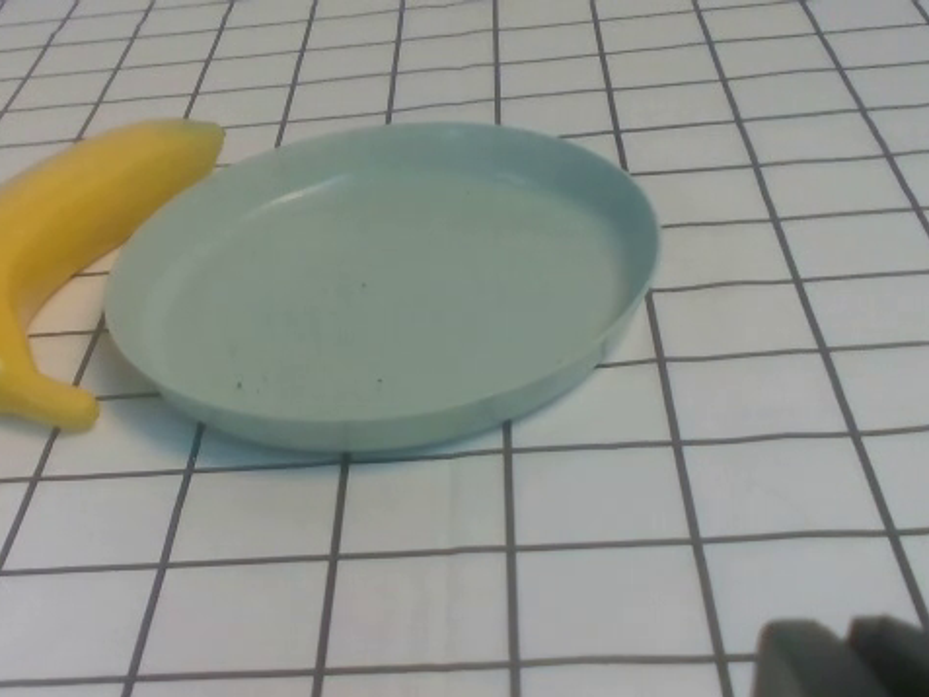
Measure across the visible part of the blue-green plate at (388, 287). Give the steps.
Physical size ≈ 18.0 cm
Edge pixels: (110, 323), (657, 254)
Size in pixels = √((657 - 110)² + (323 - 254)²) = 551 px
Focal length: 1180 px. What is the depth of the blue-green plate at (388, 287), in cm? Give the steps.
Distance = focal length · physical size / size in pixels = 1180 · 18.0 / 551 = 38.5 cm
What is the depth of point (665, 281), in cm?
39.8
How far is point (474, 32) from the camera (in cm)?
57.2
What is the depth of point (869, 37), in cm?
51.4
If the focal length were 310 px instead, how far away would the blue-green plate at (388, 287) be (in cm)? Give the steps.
Distance = focal length · physical size / size in pixels = 310 · 18.0 / 551 = 10.1 cm
